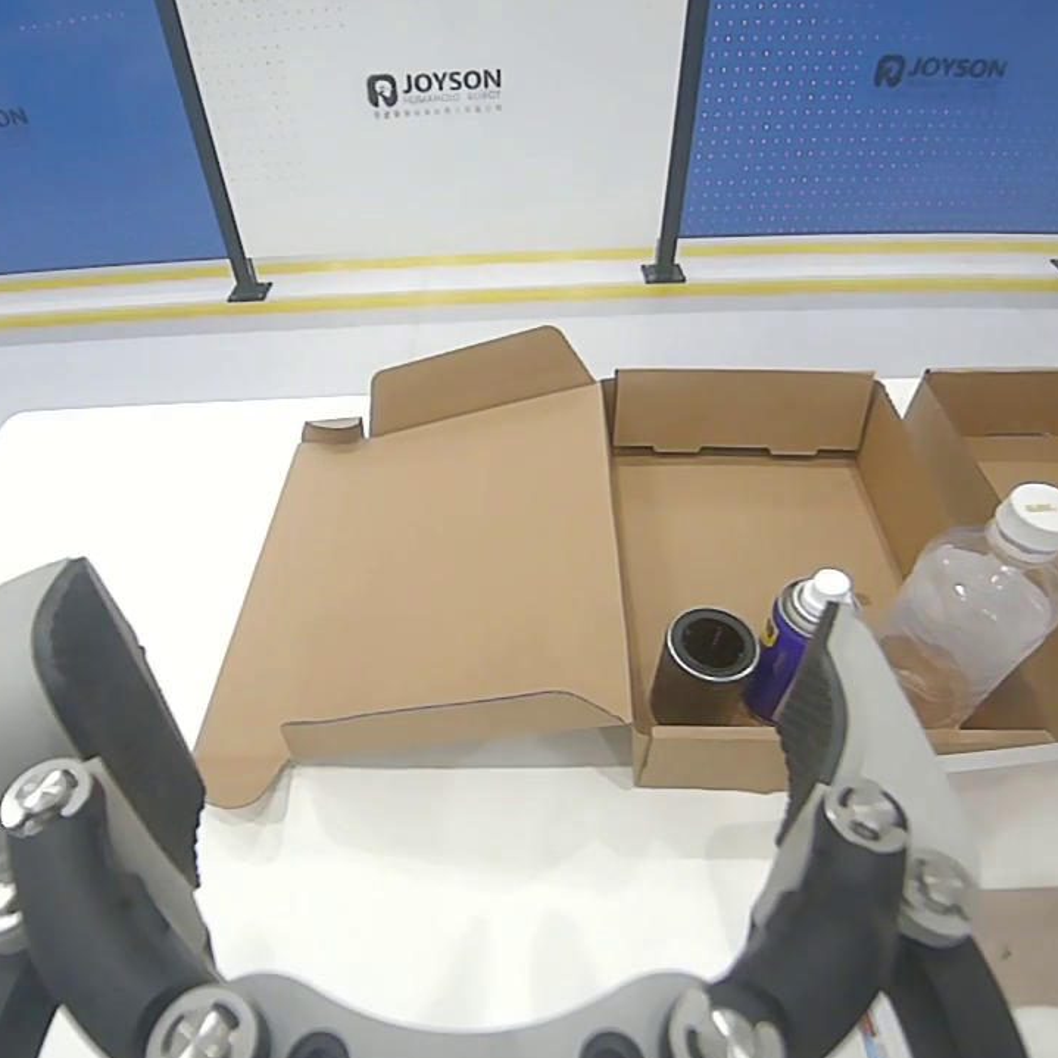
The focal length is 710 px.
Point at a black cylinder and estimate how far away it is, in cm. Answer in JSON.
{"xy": [709, 649], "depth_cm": 40.6}
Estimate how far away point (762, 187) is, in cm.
227.7
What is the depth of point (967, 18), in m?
1.87
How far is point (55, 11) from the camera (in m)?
1.93
